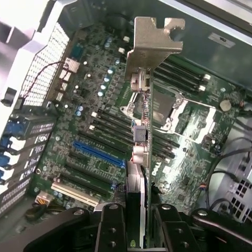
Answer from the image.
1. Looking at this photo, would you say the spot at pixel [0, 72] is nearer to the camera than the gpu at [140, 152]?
No
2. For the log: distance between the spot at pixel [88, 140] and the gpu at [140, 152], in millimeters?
Approximately 226 millimeters
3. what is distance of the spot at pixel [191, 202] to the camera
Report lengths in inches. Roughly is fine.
Approximately 15 inches
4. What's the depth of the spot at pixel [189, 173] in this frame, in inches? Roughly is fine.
Approximately 14 inches
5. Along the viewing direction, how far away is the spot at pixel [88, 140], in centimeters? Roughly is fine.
Approximately 36 centimeters
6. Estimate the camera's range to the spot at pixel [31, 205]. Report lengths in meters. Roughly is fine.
Approximately 0.35 meters
